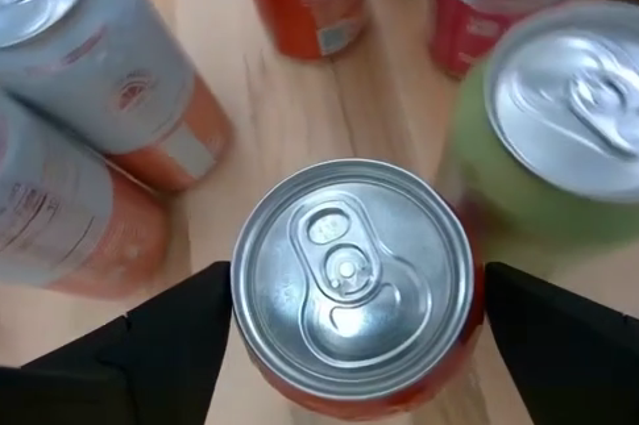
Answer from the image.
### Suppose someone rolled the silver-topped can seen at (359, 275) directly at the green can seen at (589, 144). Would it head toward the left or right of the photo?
right

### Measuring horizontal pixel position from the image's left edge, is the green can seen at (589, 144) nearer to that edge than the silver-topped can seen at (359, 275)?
no

